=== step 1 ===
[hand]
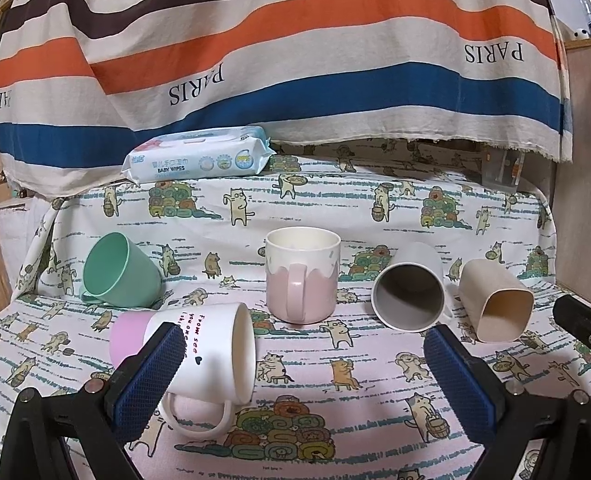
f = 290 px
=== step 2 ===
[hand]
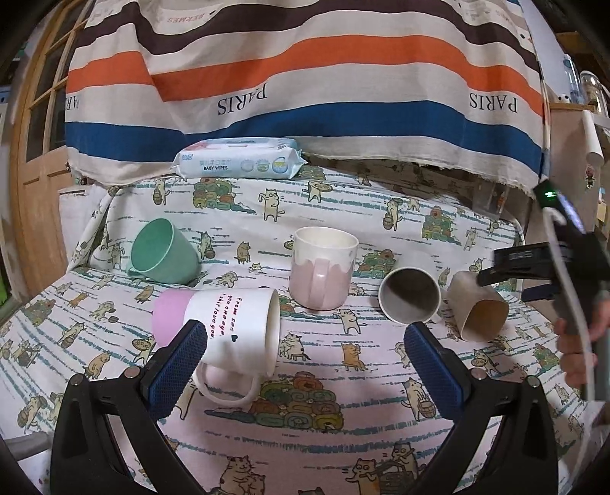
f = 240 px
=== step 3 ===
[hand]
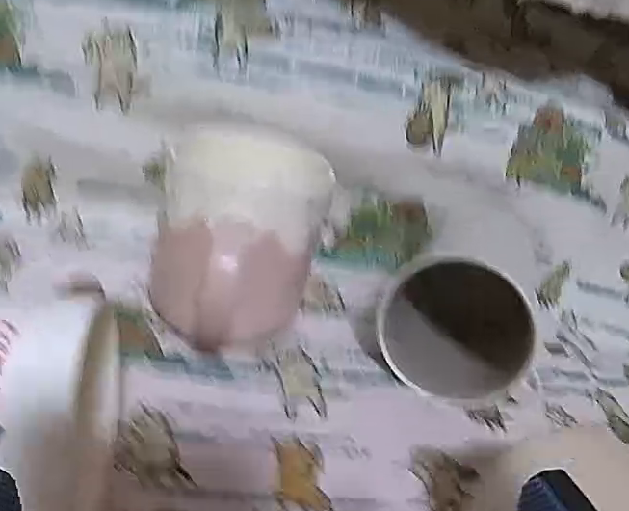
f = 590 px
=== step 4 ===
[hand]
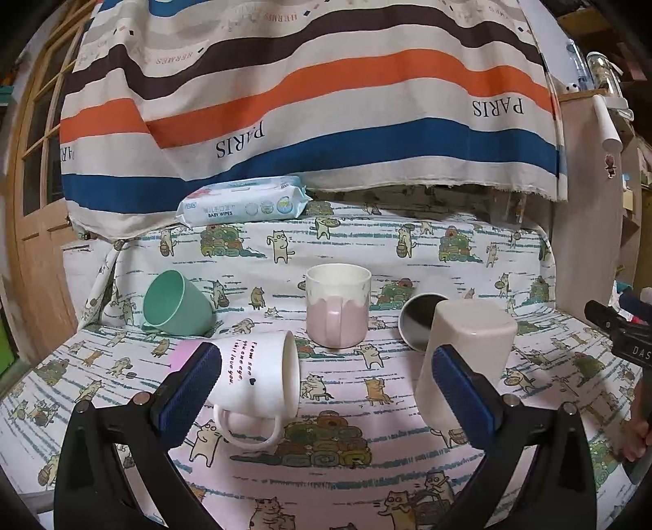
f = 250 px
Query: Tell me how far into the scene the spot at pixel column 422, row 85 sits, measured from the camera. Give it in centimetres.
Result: Roughly 30.0 cm
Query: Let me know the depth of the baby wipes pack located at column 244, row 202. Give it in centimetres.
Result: Roughly 35.3 cm
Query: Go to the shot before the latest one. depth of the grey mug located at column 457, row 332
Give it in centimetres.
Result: Roughly 33.1 cm
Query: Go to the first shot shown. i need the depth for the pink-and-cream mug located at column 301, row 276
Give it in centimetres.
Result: Roughly 26.9 cm
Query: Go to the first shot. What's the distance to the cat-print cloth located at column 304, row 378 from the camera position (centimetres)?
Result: Roughly 23.0 cm
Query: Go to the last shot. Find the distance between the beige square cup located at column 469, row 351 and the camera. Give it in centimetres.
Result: Roughly 15.2 cm
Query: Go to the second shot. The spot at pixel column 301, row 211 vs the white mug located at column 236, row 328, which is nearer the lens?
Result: The white mug located at column 236, row 328
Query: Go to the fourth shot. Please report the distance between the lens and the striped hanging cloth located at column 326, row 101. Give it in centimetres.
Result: Roughly 35.9 cm
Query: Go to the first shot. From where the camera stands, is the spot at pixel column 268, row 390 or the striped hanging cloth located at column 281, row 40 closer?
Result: The spot at pixel column 268, row 390
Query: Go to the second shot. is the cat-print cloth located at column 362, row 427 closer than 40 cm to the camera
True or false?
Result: True
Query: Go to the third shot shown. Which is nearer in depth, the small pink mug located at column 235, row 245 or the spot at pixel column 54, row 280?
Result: The small pink mug located at column 235, row 245
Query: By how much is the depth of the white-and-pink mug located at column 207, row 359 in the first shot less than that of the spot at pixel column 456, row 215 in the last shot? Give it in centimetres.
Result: 30.8 cm
